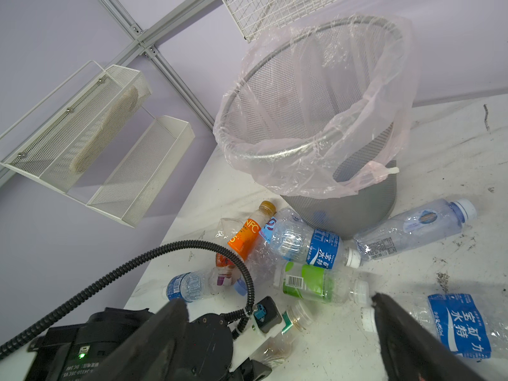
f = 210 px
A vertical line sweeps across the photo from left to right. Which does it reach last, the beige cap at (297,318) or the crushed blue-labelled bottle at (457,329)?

the crushed blue-labelled bottle

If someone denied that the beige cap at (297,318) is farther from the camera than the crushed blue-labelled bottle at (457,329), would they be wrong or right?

wrong

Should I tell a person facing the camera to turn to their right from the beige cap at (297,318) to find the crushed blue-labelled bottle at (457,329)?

no

